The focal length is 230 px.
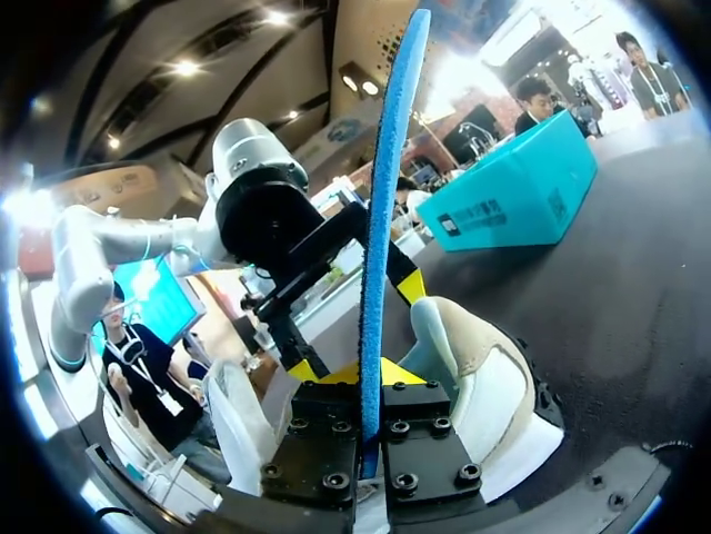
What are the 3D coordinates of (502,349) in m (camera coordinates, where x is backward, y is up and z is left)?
(-0.091, -0.035, -0.060)

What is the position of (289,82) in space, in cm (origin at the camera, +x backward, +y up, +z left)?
(-416.6, 480.3, 207.5)

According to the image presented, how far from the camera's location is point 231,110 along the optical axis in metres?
3.86

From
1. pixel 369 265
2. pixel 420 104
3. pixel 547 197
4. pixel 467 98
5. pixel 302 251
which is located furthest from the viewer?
pixel 420 104

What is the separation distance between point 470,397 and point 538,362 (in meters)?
0.12

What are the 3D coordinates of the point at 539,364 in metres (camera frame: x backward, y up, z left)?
(-0.145, -0.074, -0.137)

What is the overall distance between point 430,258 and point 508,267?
34.5 centimetres

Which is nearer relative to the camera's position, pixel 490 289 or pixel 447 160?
pixel 490 289

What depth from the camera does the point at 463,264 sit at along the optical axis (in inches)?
17.45

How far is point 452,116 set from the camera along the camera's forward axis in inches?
185.25

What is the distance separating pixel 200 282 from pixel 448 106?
6.95 metres

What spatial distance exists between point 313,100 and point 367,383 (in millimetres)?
7325

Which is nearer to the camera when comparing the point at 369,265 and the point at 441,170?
the point at 369,265

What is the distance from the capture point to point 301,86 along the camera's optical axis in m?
4.49

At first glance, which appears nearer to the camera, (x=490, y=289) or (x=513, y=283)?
(x=513, y=283)

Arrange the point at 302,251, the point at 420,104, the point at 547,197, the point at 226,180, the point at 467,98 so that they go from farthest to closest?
the point at 420,104 → the point at 467,98 → the point at 547,197 → the point at 226,180 → the point at 302,251

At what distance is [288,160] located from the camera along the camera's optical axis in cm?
21.7

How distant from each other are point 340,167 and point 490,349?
6.81 meters

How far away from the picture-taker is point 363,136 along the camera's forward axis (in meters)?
5.77

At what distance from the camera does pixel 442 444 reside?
0.06 m

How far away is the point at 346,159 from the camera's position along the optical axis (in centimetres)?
603.4

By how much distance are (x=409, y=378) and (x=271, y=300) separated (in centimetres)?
14.1

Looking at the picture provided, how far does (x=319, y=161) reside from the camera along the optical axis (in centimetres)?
597.7
